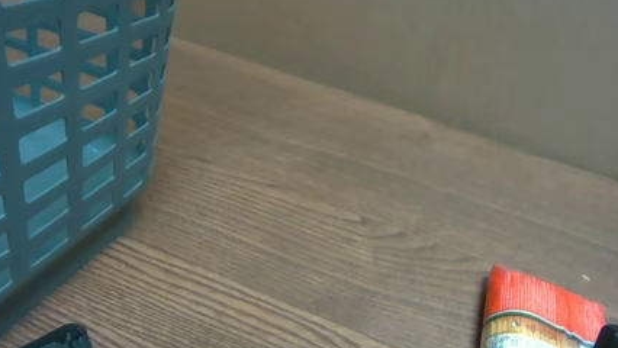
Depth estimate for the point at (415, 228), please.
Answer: 16.1 in
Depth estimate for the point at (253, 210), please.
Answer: 15.4 in
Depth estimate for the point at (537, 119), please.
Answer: 22.6 in
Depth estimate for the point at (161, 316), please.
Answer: 11.4 in
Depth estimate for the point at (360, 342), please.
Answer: 11.7 in
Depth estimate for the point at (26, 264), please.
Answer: 9.4 in
